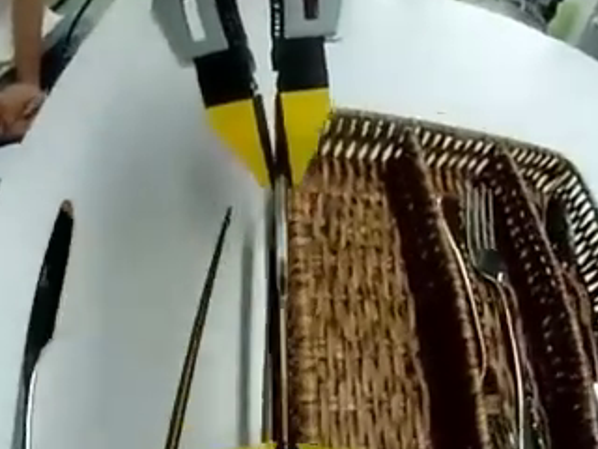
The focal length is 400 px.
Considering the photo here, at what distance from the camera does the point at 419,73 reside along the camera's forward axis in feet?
1.322

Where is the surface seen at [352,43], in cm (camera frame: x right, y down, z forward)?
(6.2, -20.7, 41.8)

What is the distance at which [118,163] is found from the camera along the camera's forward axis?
26.5 cm

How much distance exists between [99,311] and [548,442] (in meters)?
0.280

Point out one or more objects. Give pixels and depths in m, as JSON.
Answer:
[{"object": "black-handled knife", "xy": [49, 294], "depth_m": 0.199}]

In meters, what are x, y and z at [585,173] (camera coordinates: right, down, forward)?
(0.329, -0.071, 0.367)

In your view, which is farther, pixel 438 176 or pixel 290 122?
pixel 438 176

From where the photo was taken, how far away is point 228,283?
22.3 centimetres

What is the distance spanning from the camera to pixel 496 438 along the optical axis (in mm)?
181

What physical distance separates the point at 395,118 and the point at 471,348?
15.6 cm

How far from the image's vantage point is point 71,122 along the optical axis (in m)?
0.286

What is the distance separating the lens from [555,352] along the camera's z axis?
198mm

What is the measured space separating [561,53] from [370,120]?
2.187 ft

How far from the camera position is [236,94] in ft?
0.496

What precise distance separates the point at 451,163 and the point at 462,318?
148 mm

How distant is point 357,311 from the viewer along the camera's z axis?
21.9cm

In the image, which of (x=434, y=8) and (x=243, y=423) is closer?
(x=243, y=423)

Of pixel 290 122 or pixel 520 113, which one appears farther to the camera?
pixel 520 113
